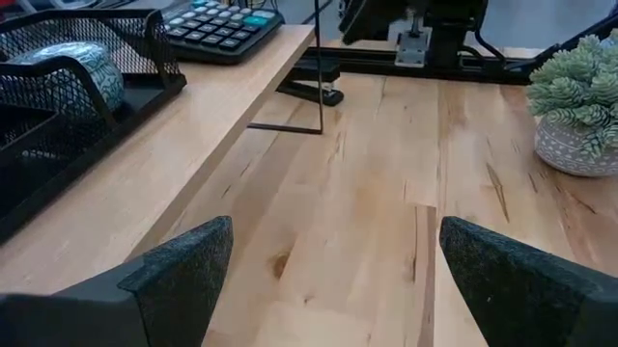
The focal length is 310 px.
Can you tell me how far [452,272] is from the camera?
100mm

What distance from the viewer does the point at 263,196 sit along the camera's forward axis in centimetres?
35.8

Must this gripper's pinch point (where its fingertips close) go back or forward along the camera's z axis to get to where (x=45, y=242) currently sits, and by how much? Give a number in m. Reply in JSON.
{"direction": "forward", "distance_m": 0.025}

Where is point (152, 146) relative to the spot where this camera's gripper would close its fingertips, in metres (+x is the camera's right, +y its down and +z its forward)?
(-0.106, -0.037, 0.077)

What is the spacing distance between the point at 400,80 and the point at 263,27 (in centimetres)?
33.3

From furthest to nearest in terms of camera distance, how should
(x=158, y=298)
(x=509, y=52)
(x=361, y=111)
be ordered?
(x=509, y=52), (x=361, y=111), (x=158, y=298)

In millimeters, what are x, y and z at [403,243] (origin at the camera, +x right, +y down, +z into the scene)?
(88, 64, 300)

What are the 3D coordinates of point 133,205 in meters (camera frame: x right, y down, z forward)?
(-0.085, 0.014, 0.149)

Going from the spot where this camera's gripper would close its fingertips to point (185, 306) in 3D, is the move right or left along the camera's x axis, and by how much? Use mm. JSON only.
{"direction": "left", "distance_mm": 40}

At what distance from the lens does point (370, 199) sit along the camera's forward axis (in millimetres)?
346

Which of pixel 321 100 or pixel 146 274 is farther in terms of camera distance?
pixel 321 100

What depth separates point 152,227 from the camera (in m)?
0.14

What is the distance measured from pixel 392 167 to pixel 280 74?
189mm

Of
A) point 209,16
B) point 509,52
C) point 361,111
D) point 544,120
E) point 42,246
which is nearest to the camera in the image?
point 42,246

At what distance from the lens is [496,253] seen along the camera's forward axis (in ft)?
0.26

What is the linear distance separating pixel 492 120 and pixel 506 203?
0.17 m

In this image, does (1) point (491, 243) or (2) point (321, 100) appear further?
(2) point (321, 100)

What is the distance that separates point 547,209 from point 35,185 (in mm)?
418

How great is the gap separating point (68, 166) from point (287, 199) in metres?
0.22

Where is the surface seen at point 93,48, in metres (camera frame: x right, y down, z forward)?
(-0.141, -0.083, 0.200)

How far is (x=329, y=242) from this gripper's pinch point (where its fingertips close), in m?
0.20

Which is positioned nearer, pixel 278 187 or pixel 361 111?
pixel 278 187

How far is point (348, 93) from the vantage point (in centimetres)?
53.7

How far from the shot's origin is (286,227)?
32.2 cm

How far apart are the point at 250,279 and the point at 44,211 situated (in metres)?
0.17

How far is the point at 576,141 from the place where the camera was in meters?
0.32

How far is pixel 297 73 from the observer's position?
0.58m
